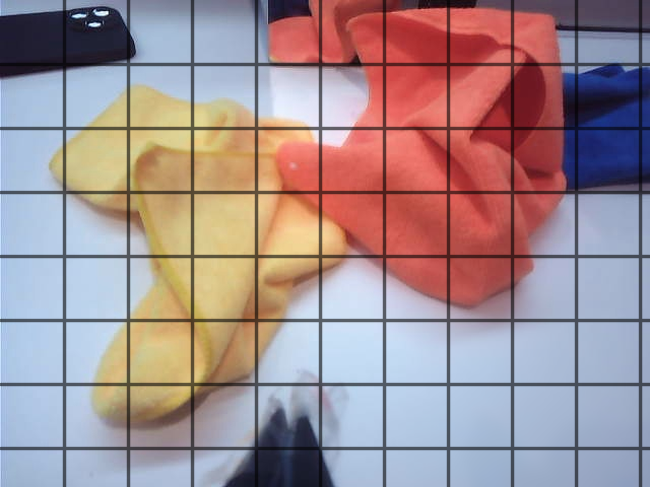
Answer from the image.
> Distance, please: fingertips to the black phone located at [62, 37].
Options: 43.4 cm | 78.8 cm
43.4 cm
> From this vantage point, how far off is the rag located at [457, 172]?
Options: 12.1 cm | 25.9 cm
25.9 cm
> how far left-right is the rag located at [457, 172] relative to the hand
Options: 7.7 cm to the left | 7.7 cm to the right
7.7 cm to the right
